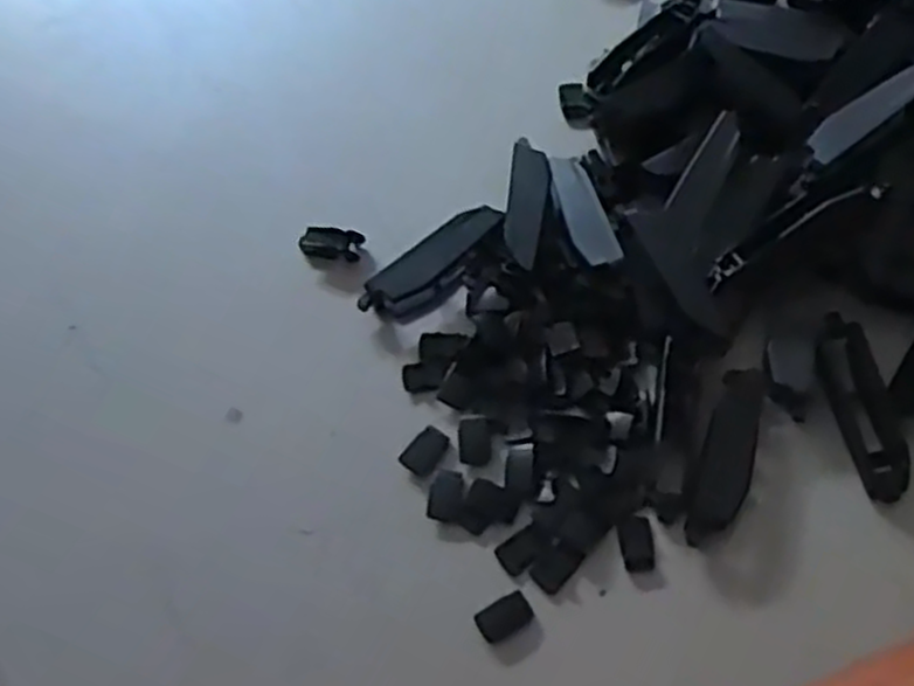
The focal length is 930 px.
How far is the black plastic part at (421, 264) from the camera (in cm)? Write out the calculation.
Edge pixels: (361, 310), (497, 210)
Physical size ~ 7.3 cm
Size in the image = sqrt((497 - 361)**2 + (310 - 210)**2) = 169 px
Depth = focal length * physical size / size in the image = 930 * 7.3 / 169 = 40.2 cm
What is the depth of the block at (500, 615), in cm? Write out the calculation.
Edge pixels: (479, 634), (529, 602)
Physical size ~ 2.2 cm
Size in the image = sqrt((529 - 479)**2 + (634 - 602)**2) = 59 px
Depth = focal length * physical size / size in the image = 930 * 2.2 / 59 = 34.7 cm
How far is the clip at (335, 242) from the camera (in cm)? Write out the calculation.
Edge pixels: (297, 244), (365, 247)
Physical size ~ 3.1 cm
Size in the image = sqrt((365 - 297)**2 + (247 - 244)**2) = 68 px
Depth = focal length * physical size / size in the image = 930 * 3.1 / 68 = 42.4 cm
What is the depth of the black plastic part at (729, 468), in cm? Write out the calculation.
Edge pixels: (754, 369), (697, 546)
Physical size ~ 7.4 cm
Size in the image = sqrt((754 - 697)**2 + (546 - 369)**2) = 186 px
Depth = focal length * physical size / size in the image = 930 * 7.4 / 186 = 37.0 cm
